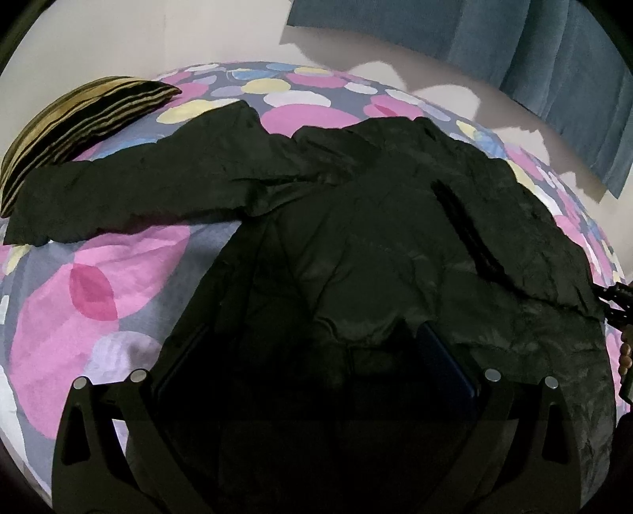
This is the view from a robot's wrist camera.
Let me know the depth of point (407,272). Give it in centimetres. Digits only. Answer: 15.0
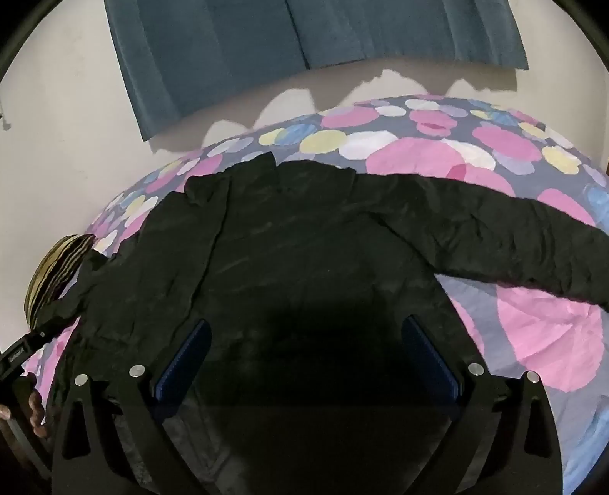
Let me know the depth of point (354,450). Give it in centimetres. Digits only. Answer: 9.6
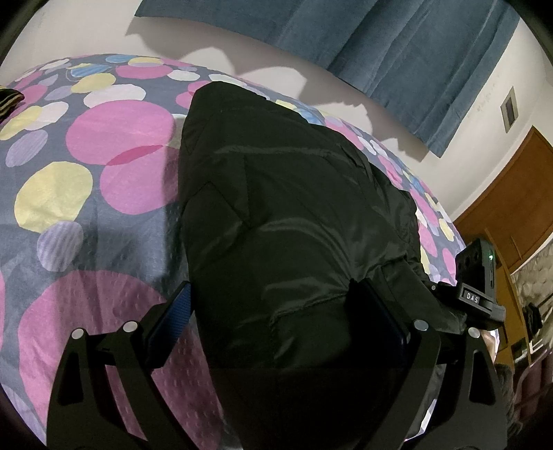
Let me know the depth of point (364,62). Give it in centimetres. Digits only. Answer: 50.8
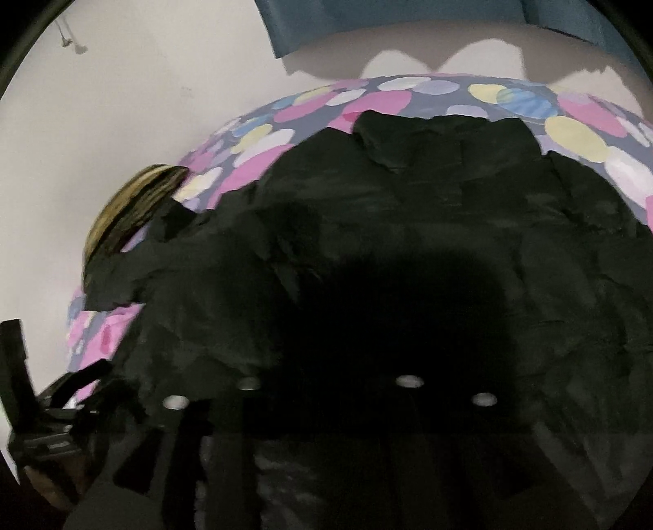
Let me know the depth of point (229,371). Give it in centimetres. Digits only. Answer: 14.0
